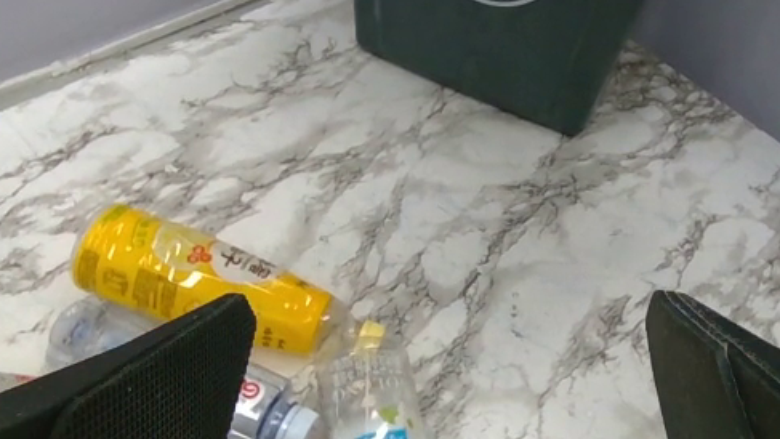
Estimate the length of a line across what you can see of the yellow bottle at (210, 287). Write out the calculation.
True size ~ 17.8 cm
Endpoints: (80, 238), (327, 331)
Apparent size = sqrt((327 - 80)**2 + (331 - 238)**2) = 264 px
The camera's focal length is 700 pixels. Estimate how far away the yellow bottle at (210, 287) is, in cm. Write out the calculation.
Depth = focal length * true size / apparent size = 700 * 17.8 / 264 = 47.2 cm
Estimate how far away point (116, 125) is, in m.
0.62
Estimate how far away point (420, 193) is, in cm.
63.2
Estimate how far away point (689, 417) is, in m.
0.12
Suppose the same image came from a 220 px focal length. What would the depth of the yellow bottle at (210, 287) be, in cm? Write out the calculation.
Depth = focal length * true size / apparent size = 220 * 17.8 / 264 = 14.8 cm
